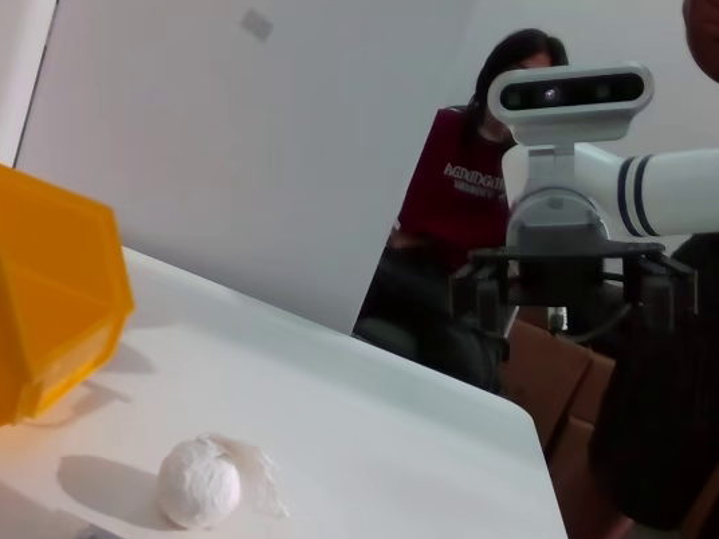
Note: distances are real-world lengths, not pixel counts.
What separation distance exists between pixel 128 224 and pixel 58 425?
0.404 metres

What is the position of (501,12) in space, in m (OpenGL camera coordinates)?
(0.437, 0.797, -2.553)

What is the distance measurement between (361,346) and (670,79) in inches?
82.92

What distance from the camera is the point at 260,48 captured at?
0.815 m

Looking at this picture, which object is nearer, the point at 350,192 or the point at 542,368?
the point at 350,192

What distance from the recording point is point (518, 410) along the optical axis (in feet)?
2.700

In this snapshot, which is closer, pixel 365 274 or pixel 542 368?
pixel 365 274

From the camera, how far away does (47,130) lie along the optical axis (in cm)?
84.8

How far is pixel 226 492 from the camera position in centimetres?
44.8

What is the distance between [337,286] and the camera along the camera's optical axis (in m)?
0.869

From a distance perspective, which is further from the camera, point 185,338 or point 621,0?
point 621,0

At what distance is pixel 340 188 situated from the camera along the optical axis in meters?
0.843

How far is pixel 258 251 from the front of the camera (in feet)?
2.839

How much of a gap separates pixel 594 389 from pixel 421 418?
6.708 feet

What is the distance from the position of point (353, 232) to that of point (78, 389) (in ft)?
1.237

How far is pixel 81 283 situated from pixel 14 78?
1.176 feet

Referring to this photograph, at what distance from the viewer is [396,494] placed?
22.53 inches

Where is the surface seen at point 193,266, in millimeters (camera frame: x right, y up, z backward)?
(-178, 4, -874)

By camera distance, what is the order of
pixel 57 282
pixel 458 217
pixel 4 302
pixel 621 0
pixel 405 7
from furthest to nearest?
1. pixel 621 0
2. pixel 458 217
3. pixel 405 7
4. pixel 57 282
5. pixel 4 302

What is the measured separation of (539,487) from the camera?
670mm

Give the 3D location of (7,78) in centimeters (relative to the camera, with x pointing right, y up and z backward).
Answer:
(-33.8, 18.4, -77.8)

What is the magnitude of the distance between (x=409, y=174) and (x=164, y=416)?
1.274ft

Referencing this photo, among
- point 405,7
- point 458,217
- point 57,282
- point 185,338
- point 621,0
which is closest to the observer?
point 57,282
